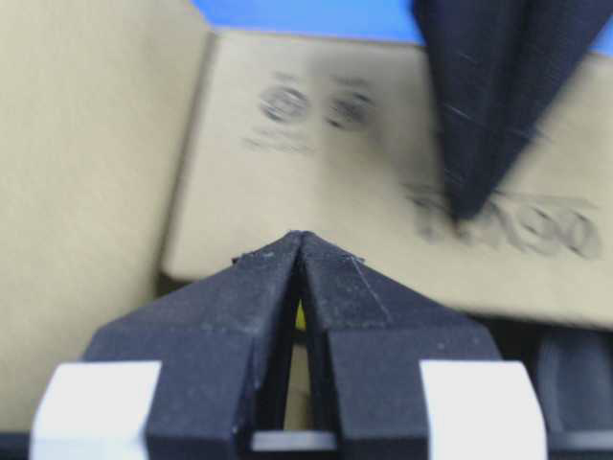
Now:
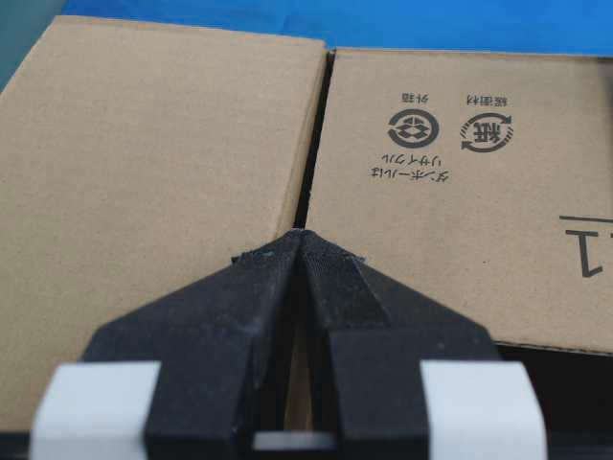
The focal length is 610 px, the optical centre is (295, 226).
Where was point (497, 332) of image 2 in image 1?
hidden
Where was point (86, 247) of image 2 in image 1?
out of view
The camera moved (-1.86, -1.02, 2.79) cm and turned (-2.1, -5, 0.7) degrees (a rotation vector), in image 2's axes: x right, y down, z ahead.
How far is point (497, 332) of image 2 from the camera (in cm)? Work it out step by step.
Same point in image 1: hidden, so can't triangulate
Depth ≈ 14.7 cm
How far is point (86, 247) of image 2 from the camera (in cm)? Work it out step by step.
Same point in image 1: out of view, so can't triangulate
Depth ≈ 15.7 cm
